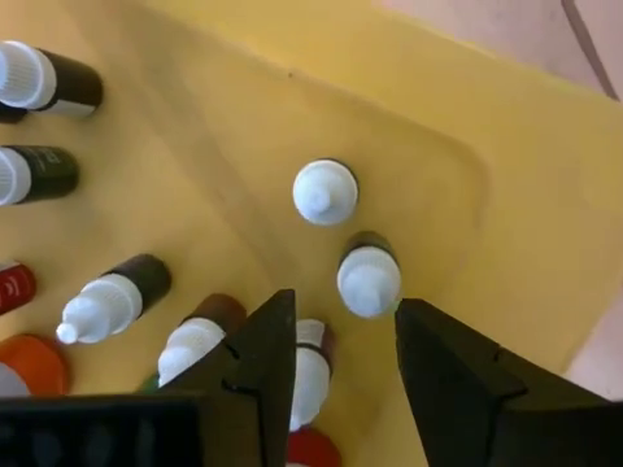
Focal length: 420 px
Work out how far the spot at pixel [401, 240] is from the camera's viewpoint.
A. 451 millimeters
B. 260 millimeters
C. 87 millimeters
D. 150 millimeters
D
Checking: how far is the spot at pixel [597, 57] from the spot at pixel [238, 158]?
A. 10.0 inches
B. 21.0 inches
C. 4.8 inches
C
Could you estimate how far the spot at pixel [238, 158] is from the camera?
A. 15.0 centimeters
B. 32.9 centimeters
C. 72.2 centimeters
A
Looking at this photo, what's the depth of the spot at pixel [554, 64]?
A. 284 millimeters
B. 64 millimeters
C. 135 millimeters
C
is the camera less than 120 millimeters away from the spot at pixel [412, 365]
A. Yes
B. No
A
